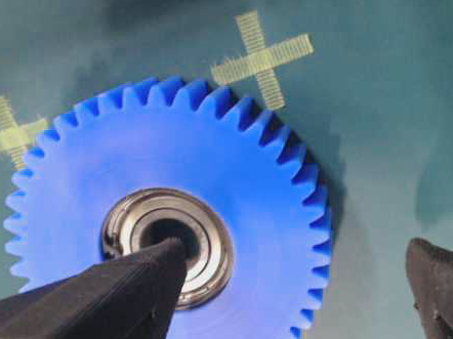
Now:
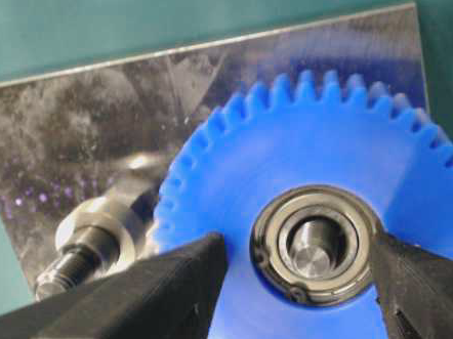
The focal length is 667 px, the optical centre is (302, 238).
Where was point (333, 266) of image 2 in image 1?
moved
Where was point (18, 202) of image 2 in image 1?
out of view
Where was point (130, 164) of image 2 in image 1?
out of view
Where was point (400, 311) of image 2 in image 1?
on the gripper
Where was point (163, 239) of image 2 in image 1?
moved
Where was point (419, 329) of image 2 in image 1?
on the gripper
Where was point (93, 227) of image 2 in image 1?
out of view
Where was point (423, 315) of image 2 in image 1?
on the gripper
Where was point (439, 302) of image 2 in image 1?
on the gripper
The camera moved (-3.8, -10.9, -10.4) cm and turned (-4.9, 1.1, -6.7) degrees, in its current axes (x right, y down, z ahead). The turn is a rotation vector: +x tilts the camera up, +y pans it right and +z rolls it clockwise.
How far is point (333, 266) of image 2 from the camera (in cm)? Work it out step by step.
Match in image 1: it moved, so can't triangulate
Depth by eye ~ 16.5 cm
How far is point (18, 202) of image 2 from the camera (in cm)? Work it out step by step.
Match in image 1: out of view, so can't triangulate
Depth by eye ~ 22.5 cm
